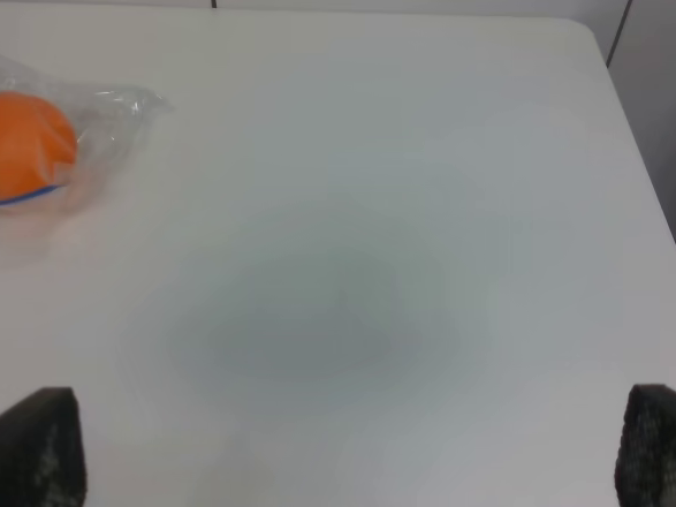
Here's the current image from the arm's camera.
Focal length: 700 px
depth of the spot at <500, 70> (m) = 0.608
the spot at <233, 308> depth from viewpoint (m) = 0.433
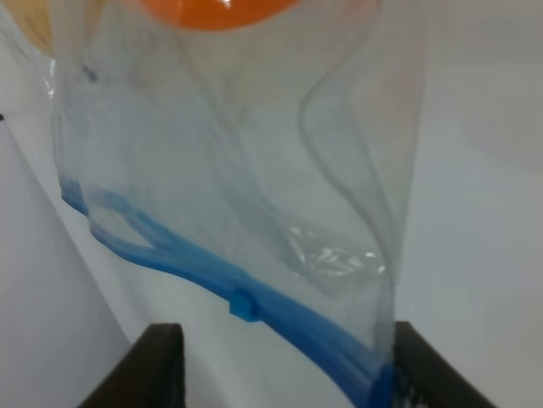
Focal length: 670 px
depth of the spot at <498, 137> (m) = 0.154
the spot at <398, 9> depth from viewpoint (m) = 0.158
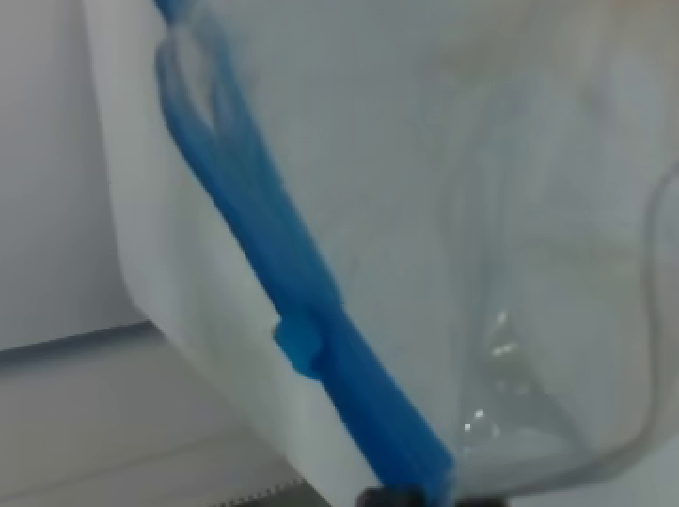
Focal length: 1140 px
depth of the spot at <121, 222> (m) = 0.902
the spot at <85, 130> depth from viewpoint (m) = 0.905
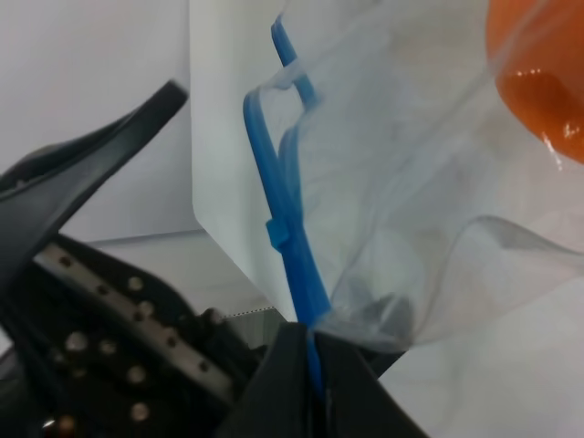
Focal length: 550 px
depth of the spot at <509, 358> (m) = 0.300
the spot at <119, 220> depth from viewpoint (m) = 0.881
